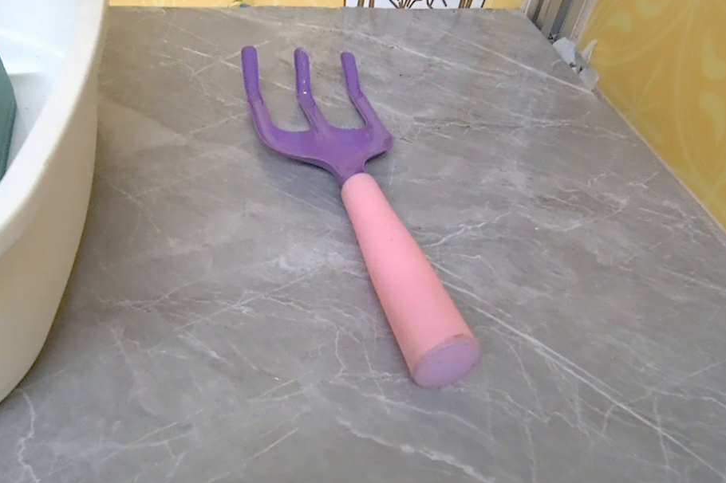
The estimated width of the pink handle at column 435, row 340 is 2 centimeters.
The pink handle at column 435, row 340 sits 19 centimeters from the camera.
